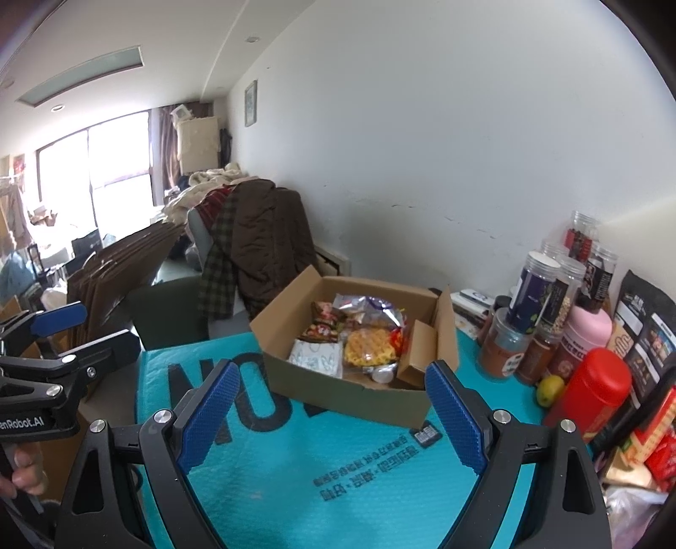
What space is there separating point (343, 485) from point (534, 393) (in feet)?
1.199

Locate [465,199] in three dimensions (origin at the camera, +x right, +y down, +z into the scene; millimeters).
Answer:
(327, -221, 556)

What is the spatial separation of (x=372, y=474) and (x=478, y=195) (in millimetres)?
599

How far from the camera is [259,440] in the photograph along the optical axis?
29.4cm

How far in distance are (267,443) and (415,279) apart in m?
0.635

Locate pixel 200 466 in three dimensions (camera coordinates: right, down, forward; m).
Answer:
(-0.171, 0.228, 0.243)

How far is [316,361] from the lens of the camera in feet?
1.239

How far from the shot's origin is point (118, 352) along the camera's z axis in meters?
0.096

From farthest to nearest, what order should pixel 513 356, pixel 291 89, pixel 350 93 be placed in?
pixel 291 89
pixel 350 93
pixel 513 356

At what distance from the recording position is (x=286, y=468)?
26.1 centimetres

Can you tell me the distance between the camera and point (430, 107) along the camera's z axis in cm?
54.0

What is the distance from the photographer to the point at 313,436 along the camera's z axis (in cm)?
30.7

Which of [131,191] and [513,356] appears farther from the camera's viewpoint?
[131,191]

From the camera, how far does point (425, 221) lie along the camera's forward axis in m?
0.689

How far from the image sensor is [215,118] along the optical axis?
2.256 metres

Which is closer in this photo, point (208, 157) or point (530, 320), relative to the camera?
point (530, 320)

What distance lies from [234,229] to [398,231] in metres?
0.545

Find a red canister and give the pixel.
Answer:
[592,391]
